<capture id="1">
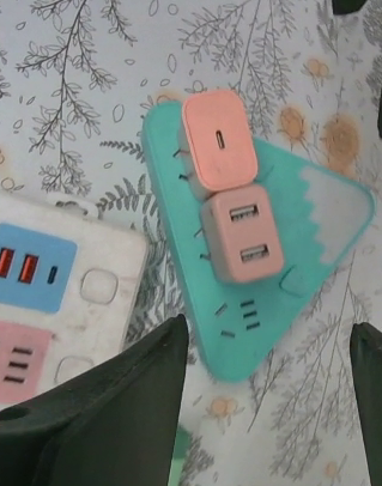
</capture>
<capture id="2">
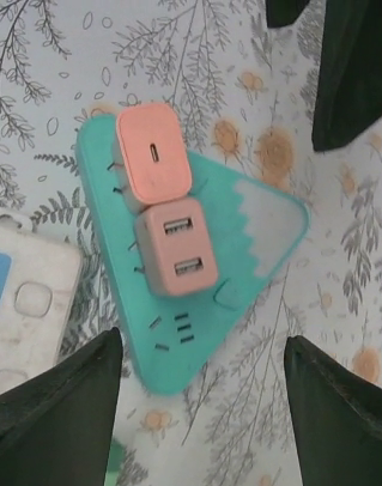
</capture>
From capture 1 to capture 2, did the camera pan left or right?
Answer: Right.
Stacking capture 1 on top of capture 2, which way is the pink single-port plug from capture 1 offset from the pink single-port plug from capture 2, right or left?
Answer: Right.
